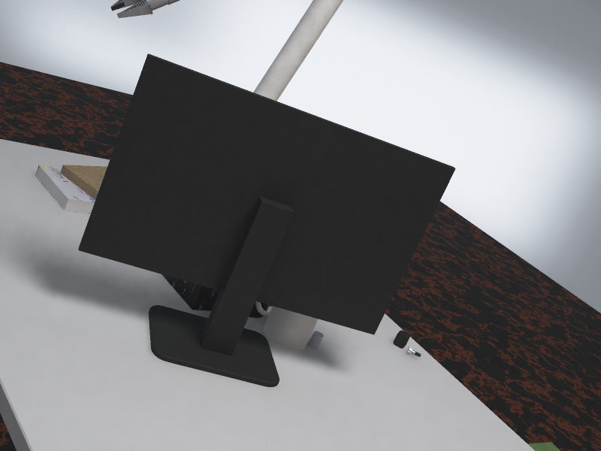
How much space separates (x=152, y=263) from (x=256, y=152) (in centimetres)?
24.2

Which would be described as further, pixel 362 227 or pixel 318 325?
pixel 318 325

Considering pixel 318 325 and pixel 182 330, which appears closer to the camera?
pixel 182 330

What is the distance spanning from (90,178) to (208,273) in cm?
54.3

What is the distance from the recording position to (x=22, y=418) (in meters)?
1.06

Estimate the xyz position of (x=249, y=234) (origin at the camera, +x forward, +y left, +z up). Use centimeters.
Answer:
(132.3, 8.0, -1.5)

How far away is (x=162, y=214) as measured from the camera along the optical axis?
1.31m

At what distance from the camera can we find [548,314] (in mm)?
5612

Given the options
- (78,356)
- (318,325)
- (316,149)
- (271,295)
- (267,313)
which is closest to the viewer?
(78,356)

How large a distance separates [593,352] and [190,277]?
4.44 meters

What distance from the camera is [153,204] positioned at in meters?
1.30

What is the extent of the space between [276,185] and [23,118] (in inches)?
157.11

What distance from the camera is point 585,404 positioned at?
14.377ft

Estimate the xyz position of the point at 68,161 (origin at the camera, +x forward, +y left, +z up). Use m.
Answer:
(1.967, 0.538, 0.147)

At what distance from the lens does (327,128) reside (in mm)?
1309

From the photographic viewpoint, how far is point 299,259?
138.8 cm

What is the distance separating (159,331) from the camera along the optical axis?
1382 mm
